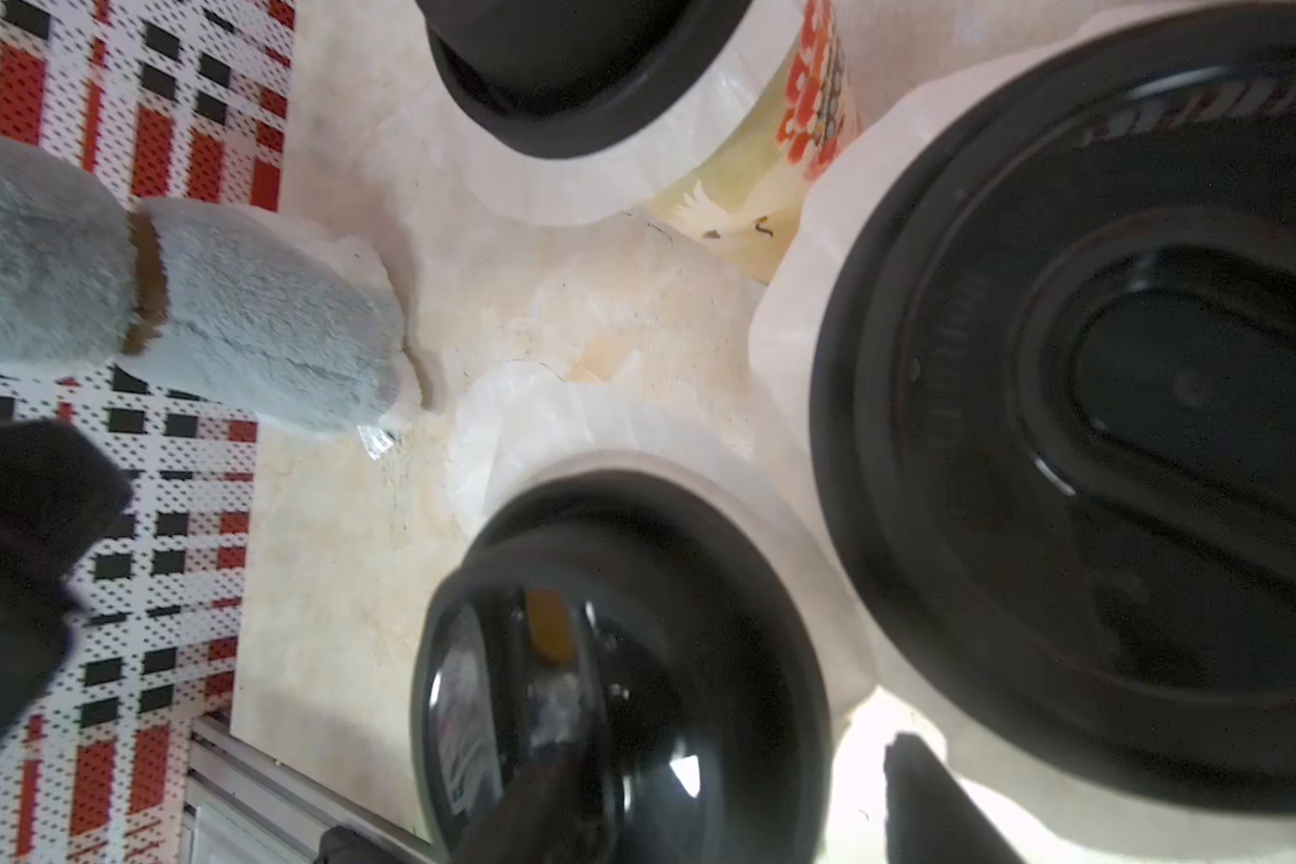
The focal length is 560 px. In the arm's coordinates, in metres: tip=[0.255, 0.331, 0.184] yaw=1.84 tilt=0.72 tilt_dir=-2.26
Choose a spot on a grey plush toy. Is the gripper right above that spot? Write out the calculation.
Grey plush toy: at (178, 314)
Where the gripper would land: (730, 788)
Error right in the image ≈ -0.365 m
Error up in the image ≈ 0.150 m
Image right, in the arm's axes = (cos(yaw), sin(yaw)) = (cos(1.84), sin(1.84)) = (-0.266, 0.964)
Image up, in the arm's axes = (-sin(yaw), cos(yaw)) = (-0.964, -0.266)
Move = error right · image right + error up · image up = -0.365 · (-0.266, 0.964) + 0.150 · (-0.964, -0.266) = (-0.048, -0.392) m
New position = tip + move = (0.255, 0.331) + (-0.048, -0.392) = (0.207, -0.061) m
Distance to move = √((-0.048)² + (-0.392)²) = 0.395 m
Lined up (within 0.02 m)? 0.395 ≥ 0.02, so no
